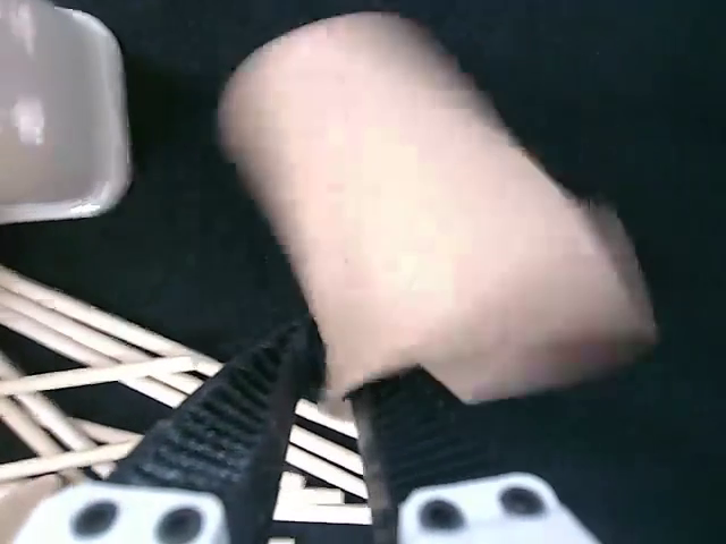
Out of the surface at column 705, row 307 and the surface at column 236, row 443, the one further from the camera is the surface at column 705, row 307.
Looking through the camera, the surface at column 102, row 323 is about 7.4 in away.
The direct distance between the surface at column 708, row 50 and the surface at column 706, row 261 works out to 2.7 in.
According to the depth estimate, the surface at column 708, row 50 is 6.5 in from the camera.
